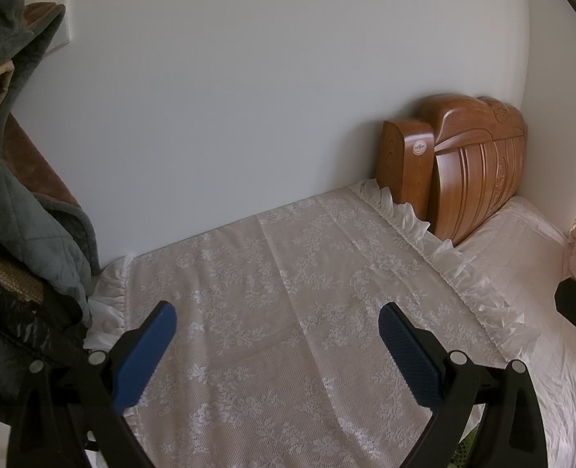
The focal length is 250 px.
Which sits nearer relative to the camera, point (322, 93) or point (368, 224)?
point (322, 93)

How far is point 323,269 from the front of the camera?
44.2 centimetres

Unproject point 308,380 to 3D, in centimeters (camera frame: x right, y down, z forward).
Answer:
(3.0, 19.8, 29.8)

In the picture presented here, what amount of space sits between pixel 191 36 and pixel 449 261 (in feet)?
2.036

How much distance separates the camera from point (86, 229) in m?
0.355

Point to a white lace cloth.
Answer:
(281, 318)

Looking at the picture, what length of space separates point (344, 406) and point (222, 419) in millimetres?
162

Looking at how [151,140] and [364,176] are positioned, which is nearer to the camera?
[151,140]

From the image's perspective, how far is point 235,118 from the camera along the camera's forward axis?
1.372 ft

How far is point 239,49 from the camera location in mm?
343

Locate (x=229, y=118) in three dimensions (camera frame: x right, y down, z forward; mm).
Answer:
(-104, -210, 414)

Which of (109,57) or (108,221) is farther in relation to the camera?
(108,221)

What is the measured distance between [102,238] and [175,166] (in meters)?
0.218

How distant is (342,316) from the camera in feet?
1.218

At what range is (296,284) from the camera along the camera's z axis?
420mm

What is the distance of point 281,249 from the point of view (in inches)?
18.94

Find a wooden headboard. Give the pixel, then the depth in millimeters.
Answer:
(472, 168), 653 millimeters

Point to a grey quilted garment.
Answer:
[17,201]

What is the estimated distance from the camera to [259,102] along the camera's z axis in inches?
16.47

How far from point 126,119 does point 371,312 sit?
51.5 cm
